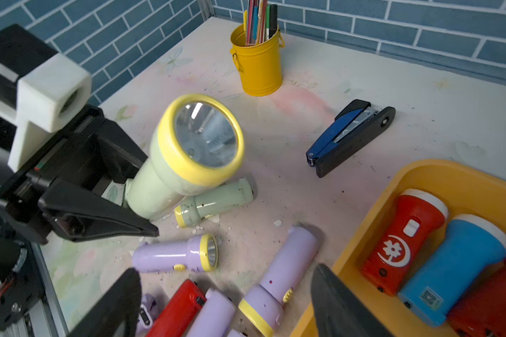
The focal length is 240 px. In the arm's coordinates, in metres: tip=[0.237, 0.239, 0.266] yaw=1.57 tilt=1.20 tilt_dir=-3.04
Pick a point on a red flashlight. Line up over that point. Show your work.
Red flashlight: at (186, 303)
Spot straight below the gripper: (275, 333)
Gap right in the image ~ -0.104 m
Gap up in the image ~ 0.029 m
Image right, in the arm's axes = (cos(yaw), sin(yaw)) = (cos(1.57), sin(1.57)) = (0.001, 1.000)
Image up, in the arm's axes = (-sin(yaw), cos(yaw)) = (-1.000, 0.001)
Move = gap right * image right + gap up * image up = -0.104 * (0.001, 1.000) + 0.029 * (-1.000, 0.001) = (-0.029, -0.104) m
Target = tip + move = (0.237, 0.239) + (-0.029, -0.104) = (0.208, 0.135) m
Distance to move = sqrt((-0.029)**2 + (-0.104)**2) = 0.108 m
Lined up before the move (within 0.02 m)? 0.108 >= 0.02, so no
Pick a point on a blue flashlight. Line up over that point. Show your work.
Blue flashlight: at (475, 245)
Spot straight below the gripper: (275, 333)
Gap right in the image ~ 0.218 m
Gap up in the image ~ 0.065 m
Image right, in the arm's axes = (cos(yaw), sin(yaw)) = (cos(1.57), sin(1.57)) = (0.001, 1.000)
Image up, in the arm's axes = (-sin(yaw), cos(yaw)) = (-1.000, 0.001)
Move = gap right * image right + gap up * image up = 0.218 * (0.001, 1.000) + 0.065 * (-1.000, 0.001) = (-0.065, 0.218) m
Target = tip + move = (0.237, 0.239) + (-0.065, 0.218) = (0.172, 0.457) m
Distance to move = sqrt((-0.065)**2 + 0.218**2) = 0.227 m
Lined up before the move (within 0.02 m)? 0.227 >= 0.02, so no
